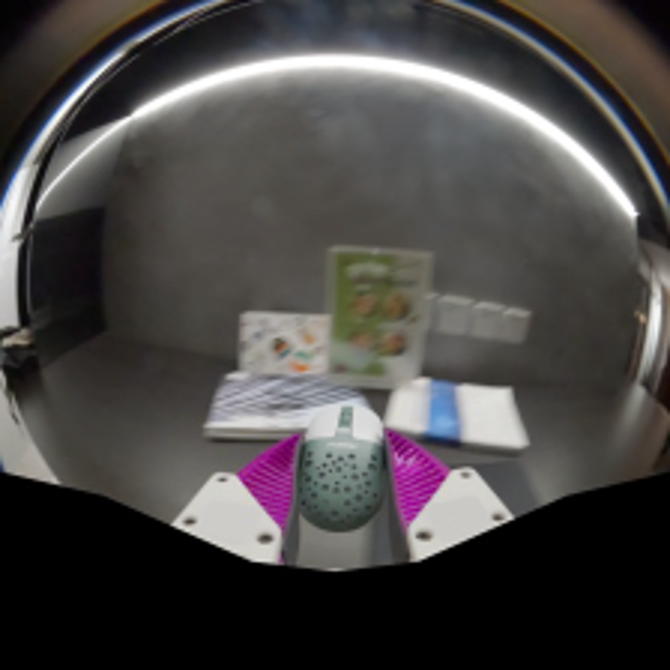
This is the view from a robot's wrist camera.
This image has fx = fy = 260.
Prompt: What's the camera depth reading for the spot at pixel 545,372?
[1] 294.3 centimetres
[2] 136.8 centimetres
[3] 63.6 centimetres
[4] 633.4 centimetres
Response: 3

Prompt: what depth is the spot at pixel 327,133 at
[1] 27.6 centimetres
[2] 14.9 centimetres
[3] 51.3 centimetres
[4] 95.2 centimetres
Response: 3

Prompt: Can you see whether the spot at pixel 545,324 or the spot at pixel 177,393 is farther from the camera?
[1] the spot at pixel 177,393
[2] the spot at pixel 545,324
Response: 2

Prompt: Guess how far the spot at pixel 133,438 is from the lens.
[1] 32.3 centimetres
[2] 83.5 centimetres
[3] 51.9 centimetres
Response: 1

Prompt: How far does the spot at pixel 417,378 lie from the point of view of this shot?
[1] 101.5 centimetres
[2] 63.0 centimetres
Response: 2

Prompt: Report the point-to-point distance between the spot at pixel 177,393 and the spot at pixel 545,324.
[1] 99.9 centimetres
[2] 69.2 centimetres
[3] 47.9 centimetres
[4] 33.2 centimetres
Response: 1

